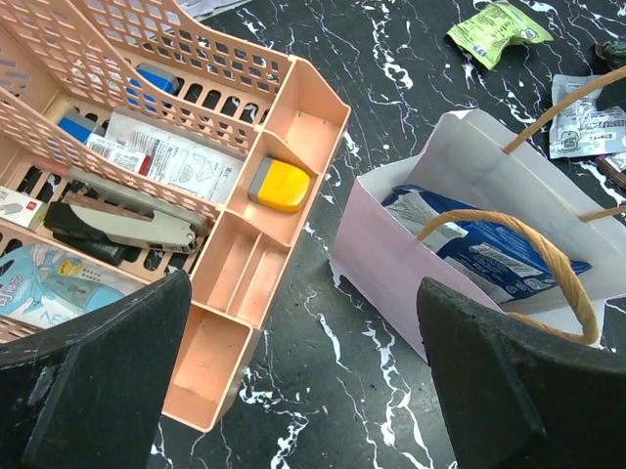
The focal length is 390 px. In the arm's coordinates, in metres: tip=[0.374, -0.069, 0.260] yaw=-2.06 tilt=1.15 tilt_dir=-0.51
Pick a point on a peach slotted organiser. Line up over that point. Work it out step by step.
Peach slotted organiser: at (257, 102)
Spot straight below the gripper: (295, 322)
Offset right in the image ≈ -0.047 m
Offset up in the image ≈ 0.247 m
Image right, in the arm's axes = (cos(yaw), sin(yaw)) = (cos(-2.06), sin(-2.06)) = (-0.470, -0.883)
Image up, in the arm's axes = (-sin(yaw), cos(yaw)) = (0.883, -0.470)
Move = offset right * image right + offset up * image up = -0.047 * (-0.470, -0.883) + 0.247 * (0.883, -0.470) = (0.240, -0.075) m
Target = tip + move = (0.374, -0.069) + (0.240, -0.075) = (0.614, -0.144) m
Length of the move = sqrt(0.240^2 + (-0.075)^2) = 0.251 m
Lined up before moving (within 0.02 m)? 0.251 >= 0.02, so no
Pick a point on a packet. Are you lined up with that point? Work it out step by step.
Packet: at (485, 251)
Spot straight below the gripper: (295, 322)
Offset right in the image ≈ 0.122 m
Offset up in the image ≈ 0.038 m
Image right, in the arm's axes = (cos(yaw), sin(yaw)) = (cos(-2.06), sin(-2.06)) = (-0.470, -0.883)
Image up, in the arm's axes = (-sin(yaw), cos(yaw)) = (0.883, -0.470)
Move = offset right * image right + offset up * image up = 0.122 * (-0.470, -0.883) + 0.038 * (0.883, -0.470) = (-0.024, -0.126) m
Target = tip + move = (0.374, -0.069) + (-0.024, -0.126) = (0.350, -0.195) m
Length of the move = sqrt((-0.024)^2 + (-0.126)^2) = 0.128 m
Lined up (within 0.02 m)? 0.128 >= 0.02, so no
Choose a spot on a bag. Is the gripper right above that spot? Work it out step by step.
Bag: at (472, 161)
Spot straight below the gripper: (295, 322)
Offset right in the image ≈ 0.112 m
Offset up in the image ≈ 0.092 m
Image right, in the arm's axes = (cos(yaw), sin(yaw)) = (cos(-2.06), sin(-2.06)) = (-0.470, -0.883)
Image up, in the arm's axes = (-sin(yaw), cos(yaw)) = (0.883, -0.470)
Move = offset right * image right + offset up * image up = 0.112 * (-0.470, -0.883) + 0.092 * (0.883, -0.470) = (0.029, -0.142) m
Target = tip + move = (0.374, -0.069) + (0.029, -0.142) = (0.403, -0.211) m
Length of the move = sqrt(0.029^2 + (-0.142)^2) = 0.145 m
Lined up (within 0.02 m)? 0.145 >= 0.02, so no
